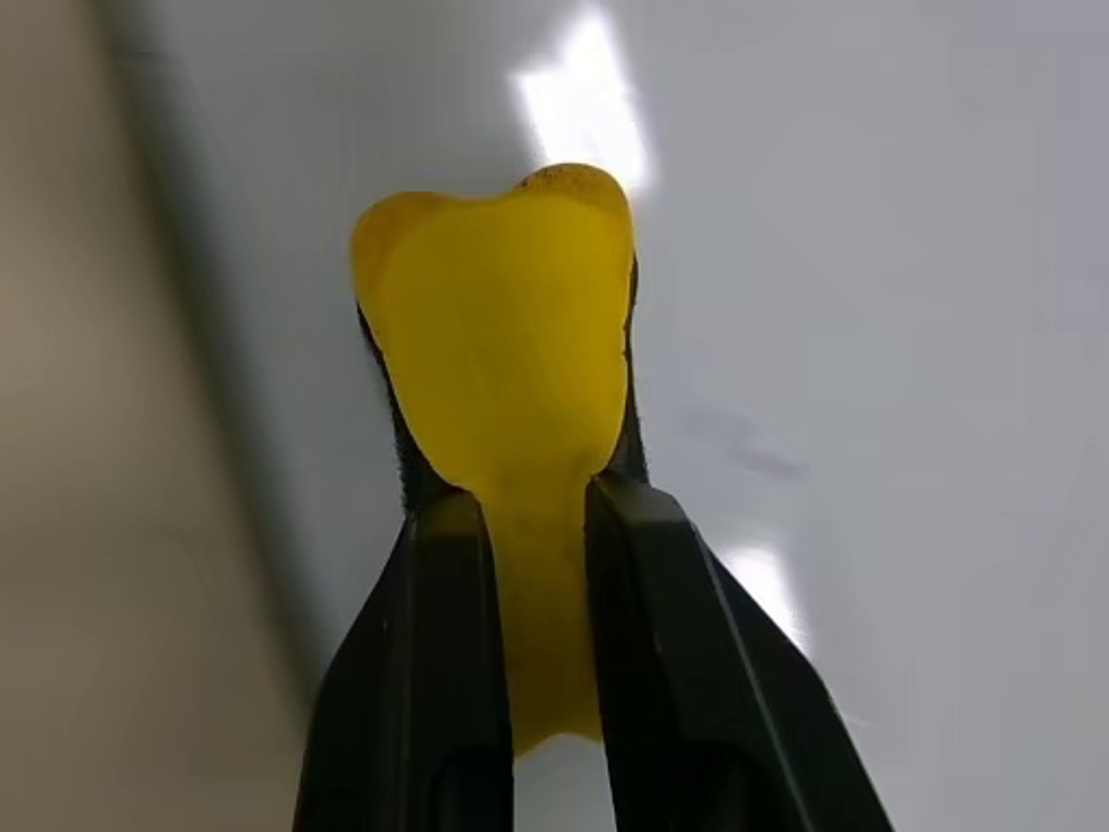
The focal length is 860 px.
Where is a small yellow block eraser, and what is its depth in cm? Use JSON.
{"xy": [504, 382], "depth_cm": 9.7}
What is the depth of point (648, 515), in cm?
8.1
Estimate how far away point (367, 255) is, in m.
0.106
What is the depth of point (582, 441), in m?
0.096
